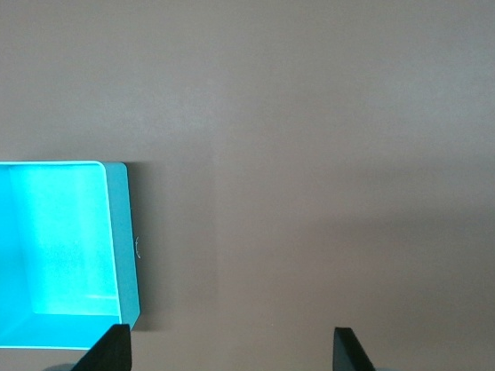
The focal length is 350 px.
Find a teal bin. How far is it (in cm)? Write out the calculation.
Position in the image: (51, 234)
Edges: (51, 162), (54, 348)
Apparent span = sqrt((54 - 51)^2 + (348 - 162)^2) = 186 px
Physical span ≈ 32.9 cm
Depth = focal length * physical span / apparent span = 350 * 32.9 / 186 = 61.9 cm
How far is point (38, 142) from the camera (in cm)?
61.1
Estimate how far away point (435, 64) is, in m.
0.56
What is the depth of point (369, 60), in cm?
55.8
